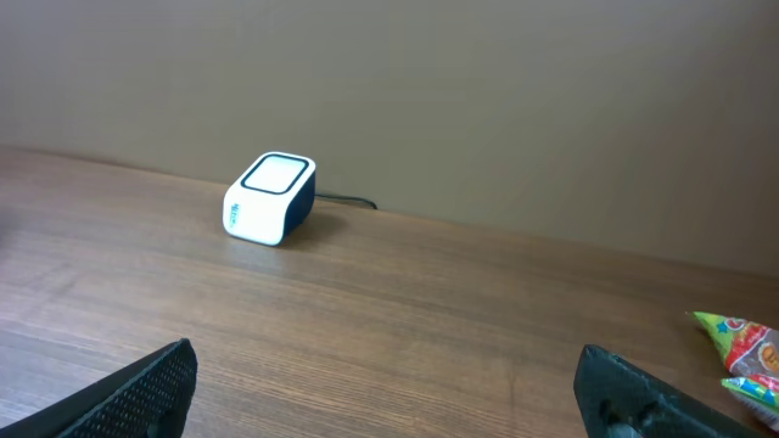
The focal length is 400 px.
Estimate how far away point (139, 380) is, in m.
0.074
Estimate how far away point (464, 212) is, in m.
0.627
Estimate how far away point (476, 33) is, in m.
0.514
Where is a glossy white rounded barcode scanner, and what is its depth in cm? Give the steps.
Position in the image: (269, 198)
Opposite edges: (230, 187), (311, 207)
Apparent span = √((311 - 230)² + (207 - 187)²) = 83 px
Physical span ≈ 11.0 cm
Distance from the camera = focal length · physical span / apparent span = 400 · 11.0 / 83 = 53.0 cm
